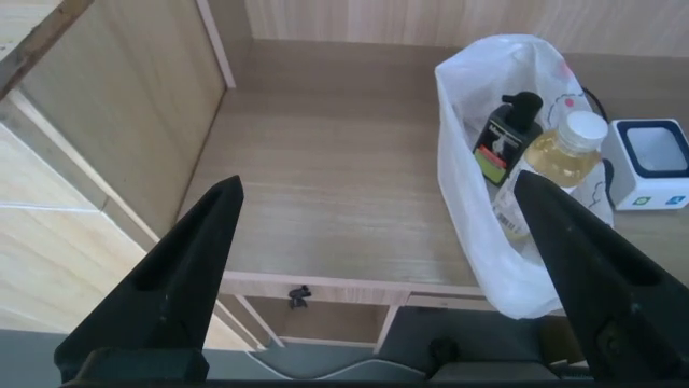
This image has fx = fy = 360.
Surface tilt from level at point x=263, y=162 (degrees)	0
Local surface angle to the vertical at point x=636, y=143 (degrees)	81
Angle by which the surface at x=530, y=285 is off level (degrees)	70
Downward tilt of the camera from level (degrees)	56
